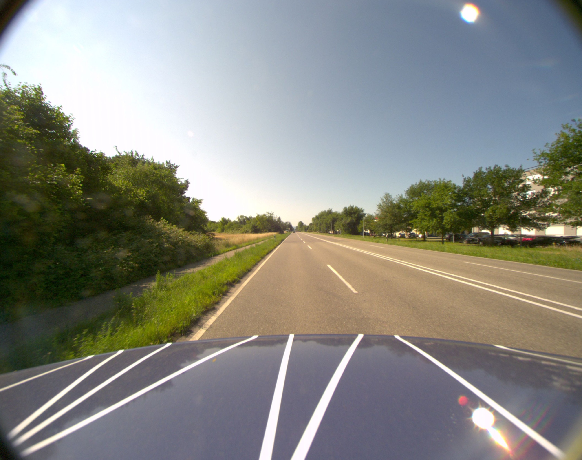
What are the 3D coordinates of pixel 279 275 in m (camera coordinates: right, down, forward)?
(-0.46, 1.62, 7.65)

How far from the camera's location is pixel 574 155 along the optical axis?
1408 cm

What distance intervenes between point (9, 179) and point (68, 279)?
2.88 metres

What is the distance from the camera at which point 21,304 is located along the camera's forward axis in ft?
15.0

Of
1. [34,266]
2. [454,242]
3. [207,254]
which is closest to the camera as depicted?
[34,266]

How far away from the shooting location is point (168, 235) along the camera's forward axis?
10847 mm

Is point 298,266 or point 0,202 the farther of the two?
point 298,266

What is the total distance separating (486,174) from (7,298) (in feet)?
144

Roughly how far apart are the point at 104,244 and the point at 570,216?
88.1 feet

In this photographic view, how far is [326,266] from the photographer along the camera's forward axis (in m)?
9.18

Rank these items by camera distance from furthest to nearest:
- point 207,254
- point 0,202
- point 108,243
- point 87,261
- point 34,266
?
point 207,254 → point 108,243 → point 87,261 → point 34,266 → point 0,202

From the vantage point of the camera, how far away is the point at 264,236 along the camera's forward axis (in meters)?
44.8

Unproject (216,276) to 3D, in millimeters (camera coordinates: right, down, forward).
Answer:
(-2540, 1472, 6879)

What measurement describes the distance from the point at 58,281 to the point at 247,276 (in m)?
4.99

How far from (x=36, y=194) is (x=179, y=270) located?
212 inches

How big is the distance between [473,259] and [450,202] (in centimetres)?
1653

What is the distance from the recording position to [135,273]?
7.26 meters

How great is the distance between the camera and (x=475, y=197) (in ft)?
87.0

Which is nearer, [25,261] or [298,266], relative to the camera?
[25,261]

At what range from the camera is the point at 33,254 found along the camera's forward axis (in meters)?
5.08

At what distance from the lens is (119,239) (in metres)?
8.67

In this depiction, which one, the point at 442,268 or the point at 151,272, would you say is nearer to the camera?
the point at 151,272

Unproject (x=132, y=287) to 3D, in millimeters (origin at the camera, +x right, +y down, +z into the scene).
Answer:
(-5285, 1828, 6774)
